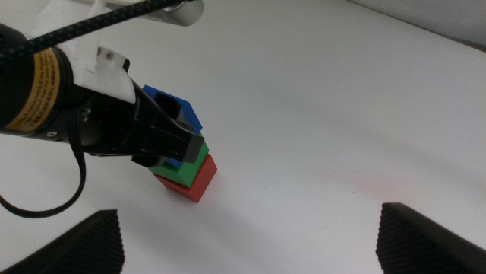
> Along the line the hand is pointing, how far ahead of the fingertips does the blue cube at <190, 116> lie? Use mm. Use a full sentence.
Along the gripper's pointing direction, the blue cube at <190, 116> lies ahead of the fingertips by 199 millimetres.
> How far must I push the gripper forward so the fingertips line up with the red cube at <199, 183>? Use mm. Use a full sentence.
The remaining forward travel before the fingers are even with the red cube at <199, 183> is 251 millimetres.
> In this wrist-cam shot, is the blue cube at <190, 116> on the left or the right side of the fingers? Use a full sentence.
The blue cube at <190, 116> is positioned to the gripper's left.
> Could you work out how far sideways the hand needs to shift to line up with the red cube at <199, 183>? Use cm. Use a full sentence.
The lateral move that lines the hand up with the red cube at <199, 183> is 5.6 centimetres left.
